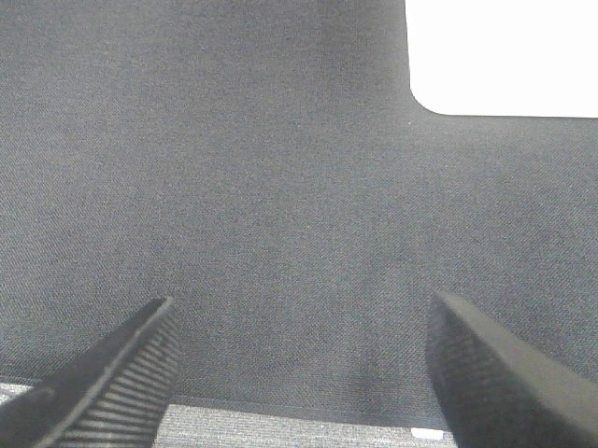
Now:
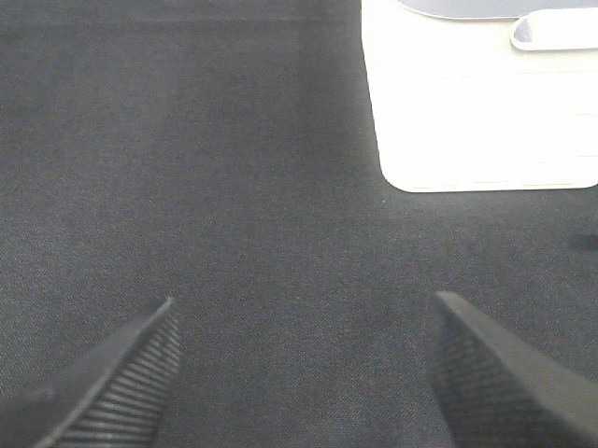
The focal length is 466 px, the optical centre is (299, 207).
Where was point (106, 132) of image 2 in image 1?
[101, 24]
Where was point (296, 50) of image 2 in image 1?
out of view
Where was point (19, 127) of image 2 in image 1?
[6, 15]
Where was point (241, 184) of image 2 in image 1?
[251, 95]
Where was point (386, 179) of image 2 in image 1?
[415, 98]
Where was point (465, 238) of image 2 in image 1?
[497, 170]
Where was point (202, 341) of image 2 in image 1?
[206, 267]
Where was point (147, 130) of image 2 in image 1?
[147, 24]
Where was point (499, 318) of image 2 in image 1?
[523, 261]
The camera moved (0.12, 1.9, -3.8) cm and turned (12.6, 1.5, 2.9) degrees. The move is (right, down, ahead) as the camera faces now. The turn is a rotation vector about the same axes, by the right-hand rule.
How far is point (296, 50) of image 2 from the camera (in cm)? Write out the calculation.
In image 1: out of view, so can't triangulate
Depth by eye ≈ 62.6 cm
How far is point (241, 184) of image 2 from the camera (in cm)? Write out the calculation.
In image 1: (251, 95)
Lens distortion: small
Corrected for the turn = (251, 95) rotated by (-12.6, -1.5, -2.9) degrees = (237, 202)
Disparity in y = 202 - 184 = 18 px
Pixels from centre = 202 - 207 = -5 px
Depth = (focal length · move down - pixels from centre · move ahead) / disparity = (466 · 1.9 - (-5) · (-3.8)) / 18 = (885.4 - 19) / 18 = 866.4 / 18 = 48.1 cm
